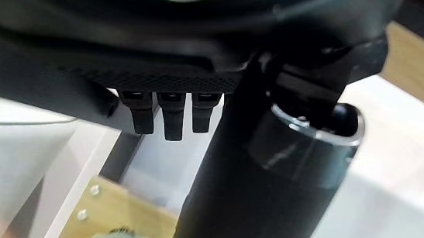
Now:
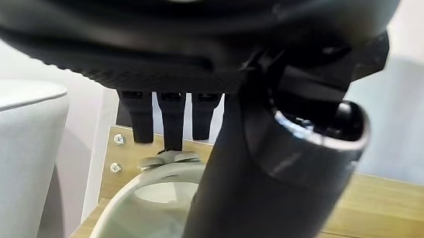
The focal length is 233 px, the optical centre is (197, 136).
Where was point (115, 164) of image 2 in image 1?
[84, 211]
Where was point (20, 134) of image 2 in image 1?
[18, 148]
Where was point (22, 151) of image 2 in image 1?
[14, 163]
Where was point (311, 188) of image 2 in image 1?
on the gripper
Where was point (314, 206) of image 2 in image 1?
on the gripper
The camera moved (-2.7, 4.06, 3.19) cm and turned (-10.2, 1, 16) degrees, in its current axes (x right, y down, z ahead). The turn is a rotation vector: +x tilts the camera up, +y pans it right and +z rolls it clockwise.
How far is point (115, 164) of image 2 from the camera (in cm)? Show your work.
Match in image 1: (84, 211)
Lens distortion: small
Corrected for the turn = (84, 211) rotated by (10.2, -1, -16) degrees = (103, 195)
Shift in y = 195 − 164 = 31 px
Pixels from centre = 195 − 136 = 59 px
Depth = (focal length × move down − pixels from centre × move ahead) ÷ shift = (233 × 4.06 − 59 × 3.19) ÷ 31 = (945.98 − 188.21) ÷ 31 = 757.77 ÷ 31 = 24.4 cm
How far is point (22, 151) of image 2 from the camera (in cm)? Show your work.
Match in image 1: (14, 163)
Lens distortion: small
Corrected for the turn = (14, 163) rotated by (10.2, -1, -16) degrees = (21, 171)
Shift in y = 171 − 151 = 20 px
Pixels from centre = 171 − 136 = 35 px
Depth = (focal length × move down − pixels from centre × move ahead) ÷ shift = (233 × 4.06 − 35 × 3.19) ÷ 20 = (945.98 − 111.65) ÷ 20 = 834.33 ÷ 20 = 41.7 cm
